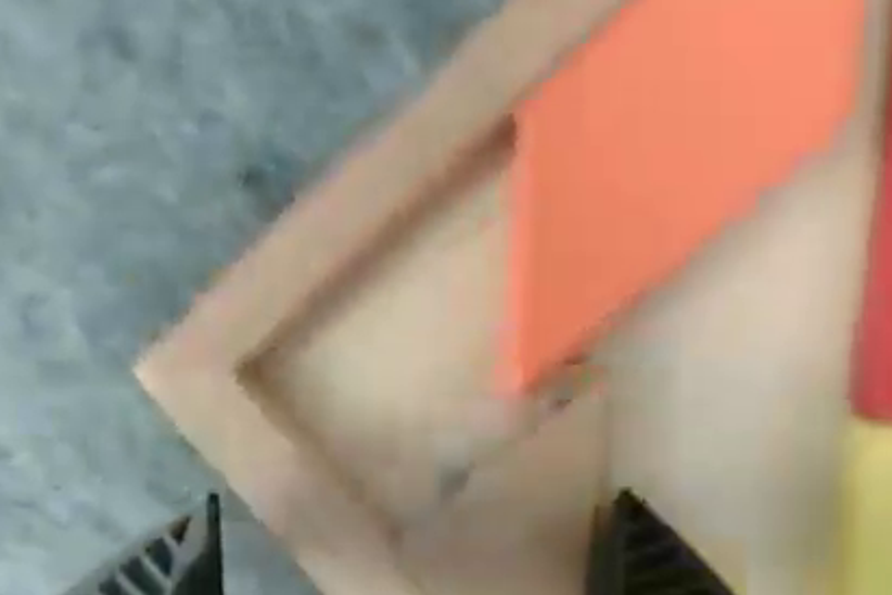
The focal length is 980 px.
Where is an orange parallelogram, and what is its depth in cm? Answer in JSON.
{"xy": [723, 74], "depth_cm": 10.7}
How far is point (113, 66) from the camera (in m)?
0.128
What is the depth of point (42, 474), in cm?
14.0
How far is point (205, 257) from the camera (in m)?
0.130
